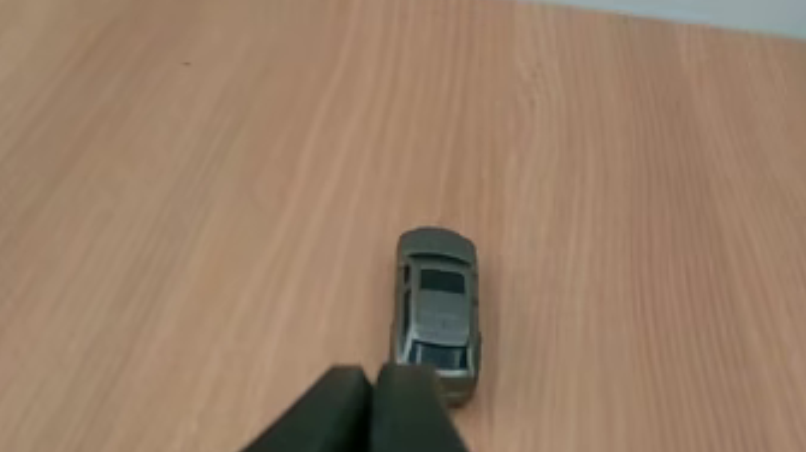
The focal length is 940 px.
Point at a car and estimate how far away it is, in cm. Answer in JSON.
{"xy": [439, 260], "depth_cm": 29.2}
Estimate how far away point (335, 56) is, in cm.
41.8
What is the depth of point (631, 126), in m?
0.406
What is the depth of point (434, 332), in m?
0.266
